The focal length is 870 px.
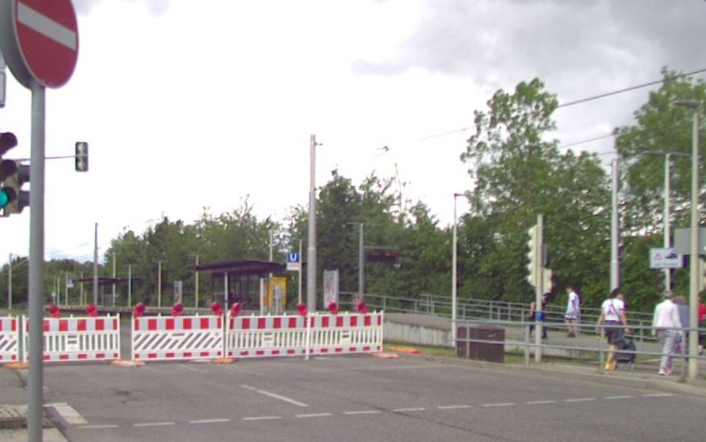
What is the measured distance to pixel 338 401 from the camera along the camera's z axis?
1289 centimetres

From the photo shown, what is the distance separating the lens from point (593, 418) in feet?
36.8

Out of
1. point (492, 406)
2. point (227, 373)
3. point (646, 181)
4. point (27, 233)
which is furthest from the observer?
point (646, 181)

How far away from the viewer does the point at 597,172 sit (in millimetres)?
42520

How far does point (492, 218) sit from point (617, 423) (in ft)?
137

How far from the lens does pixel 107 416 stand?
10.9 meters

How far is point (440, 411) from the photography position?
11.8 m

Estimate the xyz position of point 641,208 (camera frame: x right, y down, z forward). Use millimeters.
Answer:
(12070, -418, 39629)

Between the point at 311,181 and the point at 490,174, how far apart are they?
58.0 feet

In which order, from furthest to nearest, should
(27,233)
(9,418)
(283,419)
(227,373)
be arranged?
(227,373)
(283,419)
(9,418)
(27,233)

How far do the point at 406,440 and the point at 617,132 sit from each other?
34.8 m

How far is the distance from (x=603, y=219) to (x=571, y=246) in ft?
7.10

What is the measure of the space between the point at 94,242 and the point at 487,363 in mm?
48373

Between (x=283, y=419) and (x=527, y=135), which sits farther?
(x=527, y=135)

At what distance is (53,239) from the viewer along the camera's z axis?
4176mm

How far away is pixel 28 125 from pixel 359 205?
5811 cm

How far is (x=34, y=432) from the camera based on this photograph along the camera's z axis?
9.13 meters

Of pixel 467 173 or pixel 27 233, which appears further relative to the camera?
pixel 467 173

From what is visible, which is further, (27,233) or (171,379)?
(171,379)

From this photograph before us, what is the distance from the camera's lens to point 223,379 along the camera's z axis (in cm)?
1615

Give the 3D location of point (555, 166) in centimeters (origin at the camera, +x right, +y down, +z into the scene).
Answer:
(1007, -261, 4679)

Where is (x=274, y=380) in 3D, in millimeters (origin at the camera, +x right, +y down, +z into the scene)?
(-1484, 2907, 16092)

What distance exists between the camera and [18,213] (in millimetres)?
8925
